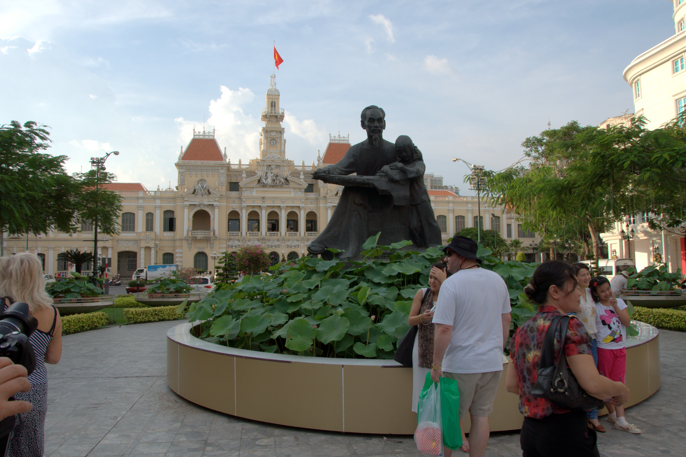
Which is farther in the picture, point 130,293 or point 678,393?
point 130,293

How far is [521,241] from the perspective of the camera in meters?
48.8

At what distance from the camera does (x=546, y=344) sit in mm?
1524

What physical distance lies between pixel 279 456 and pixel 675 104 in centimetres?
2585

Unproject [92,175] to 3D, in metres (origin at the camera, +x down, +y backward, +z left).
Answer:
(-2.17, -17.81, 10.21)

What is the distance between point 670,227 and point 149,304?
707 inches

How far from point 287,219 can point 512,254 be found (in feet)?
76.0

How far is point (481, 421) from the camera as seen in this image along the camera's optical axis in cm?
223

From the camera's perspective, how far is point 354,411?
2.88 m

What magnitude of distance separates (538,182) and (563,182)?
15.8ft

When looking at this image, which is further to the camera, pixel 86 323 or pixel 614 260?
pixel 614 260

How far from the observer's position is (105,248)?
138 ft

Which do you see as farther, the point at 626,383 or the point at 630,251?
the point at 630,251

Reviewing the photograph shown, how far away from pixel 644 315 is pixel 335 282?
24.8 ft

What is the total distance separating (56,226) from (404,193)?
1615 cm

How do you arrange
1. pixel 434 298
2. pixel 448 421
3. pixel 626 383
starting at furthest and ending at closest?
1. pixel 626 383
2. pixel 434 298
3. pixel 448 421

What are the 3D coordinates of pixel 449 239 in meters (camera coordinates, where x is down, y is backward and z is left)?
(0.08, -3.33, -0.81)

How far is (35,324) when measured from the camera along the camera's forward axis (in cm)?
132

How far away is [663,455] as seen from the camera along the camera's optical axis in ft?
8.66

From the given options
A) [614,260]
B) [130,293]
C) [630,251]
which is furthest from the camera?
[630,251]

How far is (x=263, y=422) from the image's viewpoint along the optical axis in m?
3.18

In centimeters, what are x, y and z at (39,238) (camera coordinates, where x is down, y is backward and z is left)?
(93, -4144, 2877)

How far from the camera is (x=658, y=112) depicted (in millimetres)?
22094
